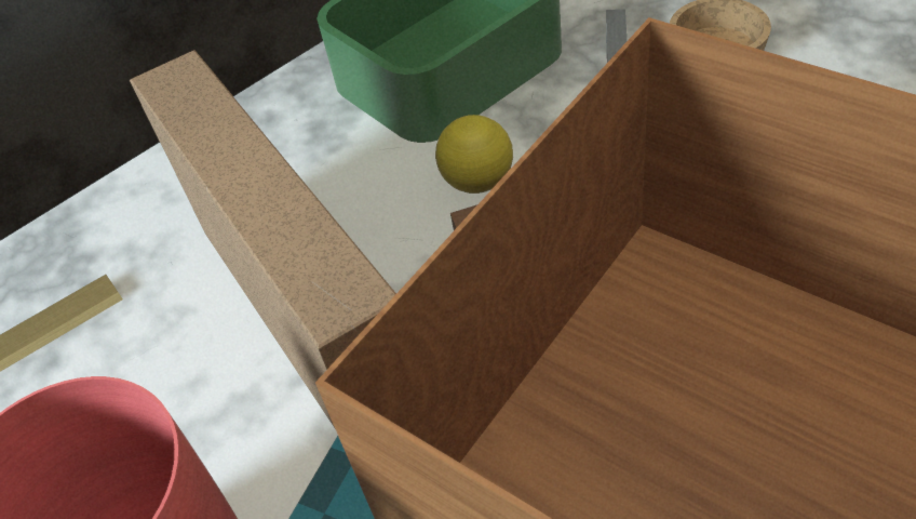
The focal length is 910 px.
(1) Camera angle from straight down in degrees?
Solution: 41 degrees
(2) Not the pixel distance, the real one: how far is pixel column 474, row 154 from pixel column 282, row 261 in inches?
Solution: 6.1 inches
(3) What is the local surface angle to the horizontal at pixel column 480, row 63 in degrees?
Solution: 90 degrees
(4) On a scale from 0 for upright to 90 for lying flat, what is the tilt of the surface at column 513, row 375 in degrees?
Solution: 0 degrees
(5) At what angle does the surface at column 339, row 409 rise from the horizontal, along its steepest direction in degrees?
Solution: 90 degrees
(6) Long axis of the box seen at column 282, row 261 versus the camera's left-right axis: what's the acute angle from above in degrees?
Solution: 57 degrees
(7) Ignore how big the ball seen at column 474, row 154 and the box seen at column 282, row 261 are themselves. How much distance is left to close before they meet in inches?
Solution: 3.2 inches
